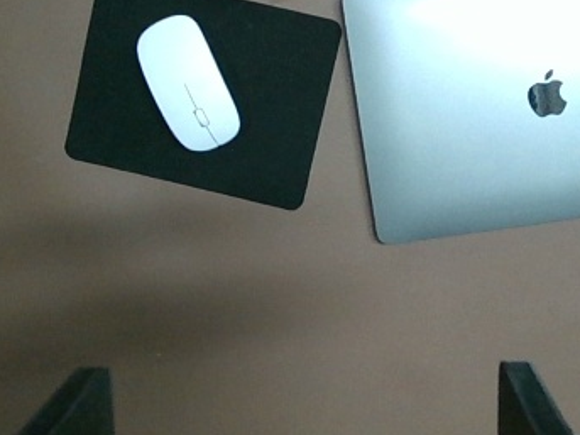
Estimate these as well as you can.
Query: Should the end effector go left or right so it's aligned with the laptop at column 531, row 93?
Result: Right.
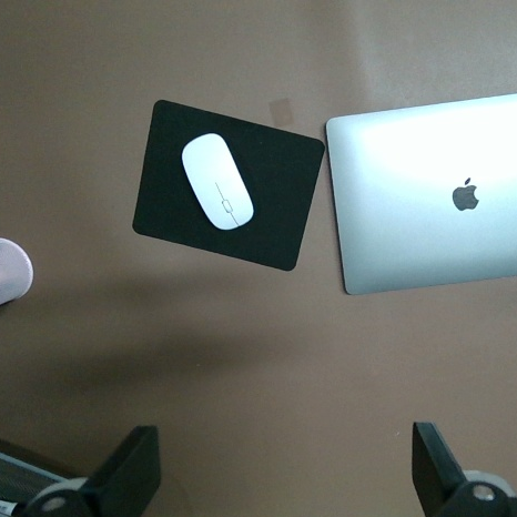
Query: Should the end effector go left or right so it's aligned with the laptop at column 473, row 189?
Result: Right.
